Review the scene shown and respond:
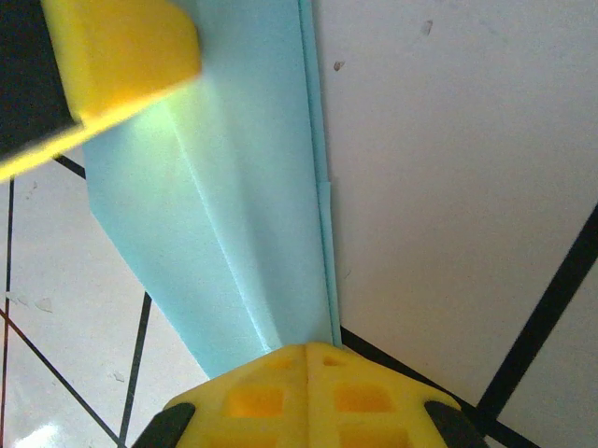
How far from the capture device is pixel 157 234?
0.389ft

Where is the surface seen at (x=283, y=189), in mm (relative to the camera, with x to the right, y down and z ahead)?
(-4, -9, 90)

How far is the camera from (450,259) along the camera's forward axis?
0.07m

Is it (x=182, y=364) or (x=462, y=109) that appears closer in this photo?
(x=462, y=109)

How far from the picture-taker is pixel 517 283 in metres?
0.07

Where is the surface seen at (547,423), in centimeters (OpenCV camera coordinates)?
(4.6, 3.6, 6.8)

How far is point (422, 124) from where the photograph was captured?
72 millimetres

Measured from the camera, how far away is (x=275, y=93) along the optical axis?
0.287ft

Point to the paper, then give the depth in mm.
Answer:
(224, 187), 100 mm

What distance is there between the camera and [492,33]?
0.210 feet

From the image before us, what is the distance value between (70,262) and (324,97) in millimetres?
128

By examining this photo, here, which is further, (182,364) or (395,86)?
(182,364)

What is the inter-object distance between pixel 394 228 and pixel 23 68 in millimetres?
76

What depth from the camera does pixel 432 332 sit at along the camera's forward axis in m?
0.08

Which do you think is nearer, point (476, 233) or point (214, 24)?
point (476, 233)

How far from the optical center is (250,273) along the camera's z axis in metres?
0.10

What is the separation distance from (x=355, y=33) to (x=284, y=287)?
0.198 feet

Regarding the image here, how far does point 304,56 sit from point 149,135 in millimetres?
57
